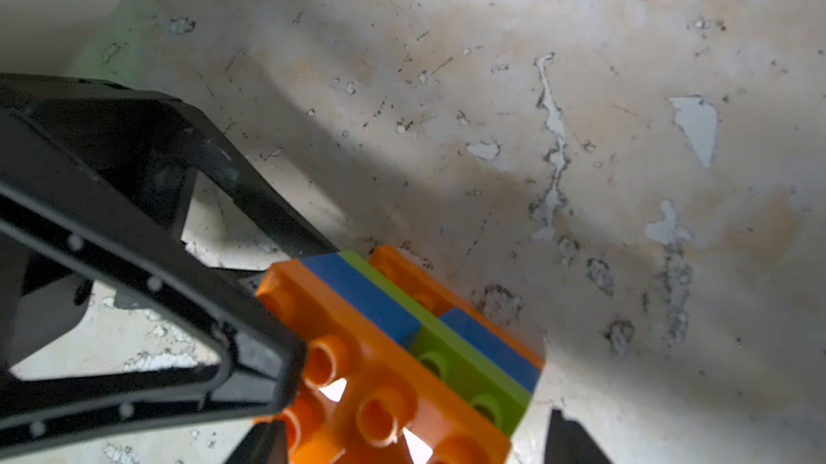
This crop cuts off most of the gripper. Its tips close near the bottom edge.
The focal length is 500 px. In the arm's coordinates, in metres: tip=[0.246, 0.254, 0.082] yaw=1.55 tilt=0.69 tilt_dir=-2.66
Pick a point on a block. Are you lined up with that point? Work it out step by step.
Block: pixel (399, 386)
Going straight down, the gripper lands at: (405, 445)
Offset right in the picture ≈ -0.001 m
Offset up in the picture ≈ 0.010 m
Picture right, in the arm's axes = (cos(yaw), sin(yaw)) = (cos(1.55), sin(1.55)) = (0.021, 1.000)
Picture up, in the arm's axes = (-sin(yaw), cos(yaw)) = (-1.000, 0.021)
Move = offset right × picture right + offset up × picture up = -0.001 × (0.021, 1.000) + 0.010 × (-1.000, 0.021) = (-0.010, -0.001) m
Target = tip + move = (0.246, 0.254) + (-0.010, -0.001) = (0.236, 0.253) m
Distance to move = √((-0.010)² + (-0.001)²) = 0.010 m
Lined up (within 0.02 m)? 0.010 < 0.02, so yes
